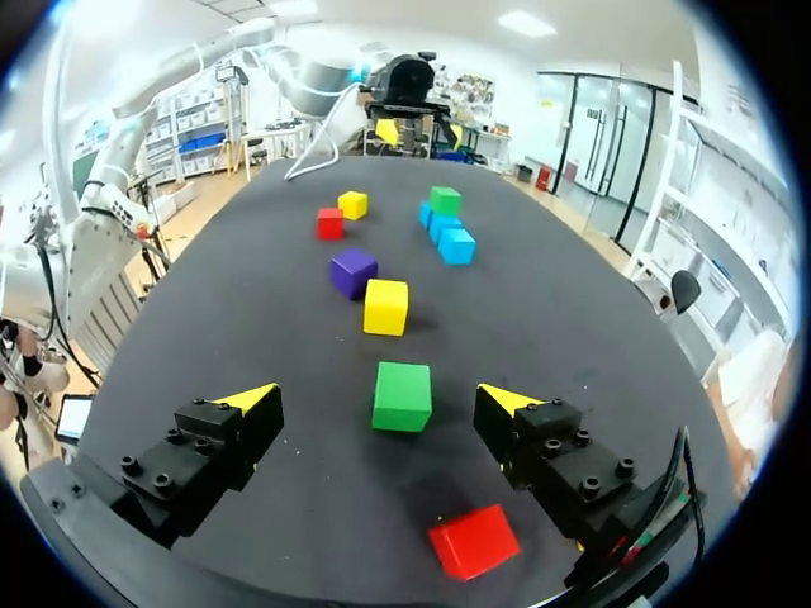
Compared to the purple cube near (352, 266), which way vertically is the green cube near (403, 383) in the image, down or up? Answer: down
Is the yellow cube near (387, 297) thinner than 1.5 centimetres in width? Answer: nope
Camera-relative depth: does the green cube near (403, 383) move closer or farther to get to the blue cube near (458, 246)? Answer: farther
